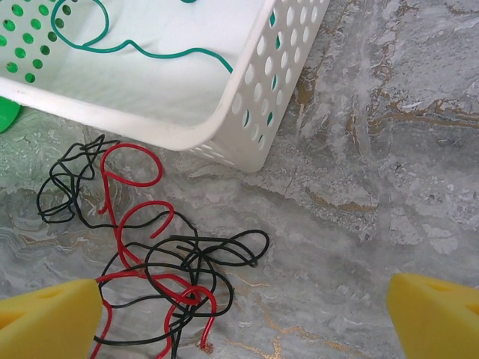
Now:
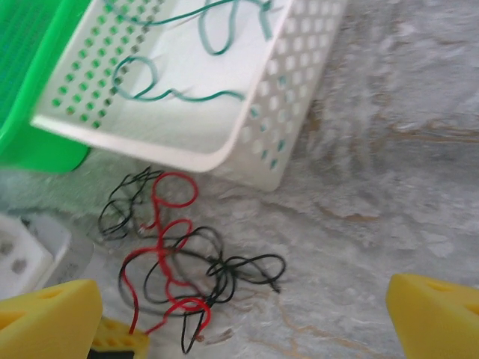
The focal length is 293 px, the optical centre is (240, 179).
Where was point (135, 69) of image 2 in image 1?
[82, 10]
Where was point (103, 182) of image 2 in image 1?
[42, 150]
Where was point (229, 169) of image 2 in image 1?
[210, 145]
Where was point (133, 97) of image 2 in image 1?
[80, 46]
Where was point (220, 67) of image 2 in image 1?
[191, 18]
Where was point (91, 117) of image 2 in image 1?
[23, 68]
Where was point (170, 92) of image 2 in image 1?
[128, 44]
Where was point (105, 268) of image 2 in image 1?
[47, 256]
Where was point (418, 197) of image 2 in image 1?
[421, 187]
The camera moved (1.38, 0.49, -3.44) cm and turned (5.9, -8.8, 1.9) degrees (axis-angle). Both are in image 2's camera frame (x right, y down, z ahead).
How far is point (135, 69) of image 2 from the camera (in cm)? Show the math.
In image 1: (82, 10)
Lens distortion: small
With the camera's turn undone = (82, 10) rotated by (-5.9, 8.8, -1.9) degrees = (138, 61)
Parallax in y = 61 − 69 = -8 px, too small to triangulate
Estimated depth ≈ 35.2 cm
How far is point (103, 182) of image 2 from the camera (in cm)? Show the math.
In image 1: (42, 150)
Lens distortion: small
With the camera's turn undone = (42, 150) rotated by (-5.9, 8.8, -1.9) degrees = (102, 187)
Parallax in y = 187 − 182 = 5 px, too small to triangulate
Estimated depth ≈ 32.5 cm
